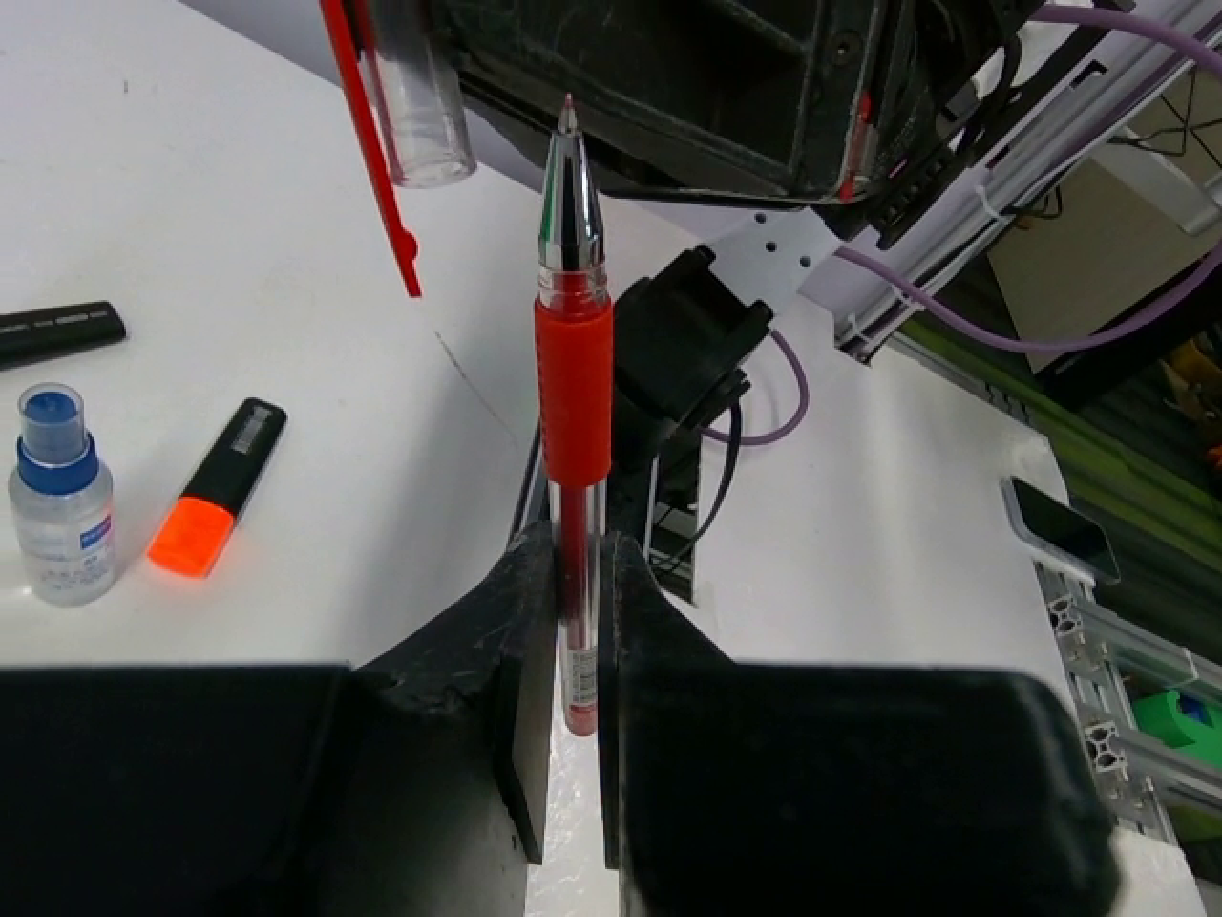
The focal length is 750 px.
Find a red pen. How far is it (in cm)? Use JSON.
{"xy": [575, 365], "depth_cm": 9.9}
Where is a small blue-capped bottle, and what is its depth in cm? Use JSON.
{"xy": [58, 495], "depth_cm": 25.8}
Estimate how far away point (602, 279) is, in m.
0.10
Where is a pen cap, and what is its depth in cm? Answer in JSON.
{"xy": [424, 115], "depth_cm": 8.7}
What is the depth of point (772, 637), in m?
0.51
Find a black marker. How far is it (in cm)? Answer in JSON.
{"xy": [46, 329], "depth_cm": 36.7}
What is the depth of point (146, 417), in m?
0.38
